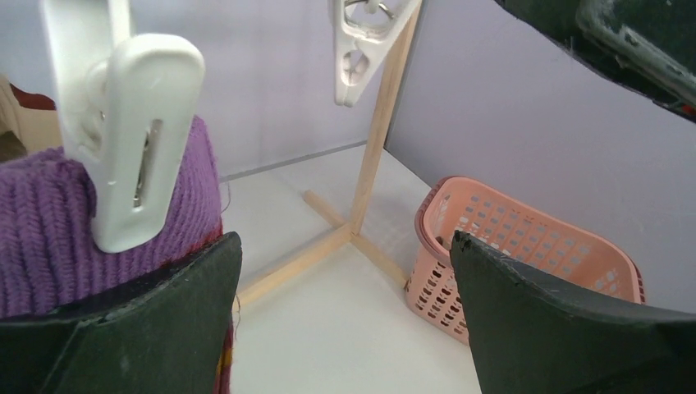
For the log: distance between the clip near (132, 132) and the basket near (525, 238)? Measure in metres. Roughly 0.620m.
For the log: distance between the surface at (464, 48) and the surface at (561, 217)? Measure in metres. Roughly 0.387m.
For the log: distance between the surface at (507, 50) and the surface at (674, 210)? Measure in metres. Roughly 0.375m.
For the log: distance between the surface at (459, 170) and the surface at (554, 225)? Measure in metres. Roughly 0.295m.
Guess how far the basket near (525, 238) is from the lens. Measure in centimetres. Roughly 58.6cm.
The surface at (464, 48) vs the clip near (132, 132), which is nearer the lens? The clip near (132, 132).
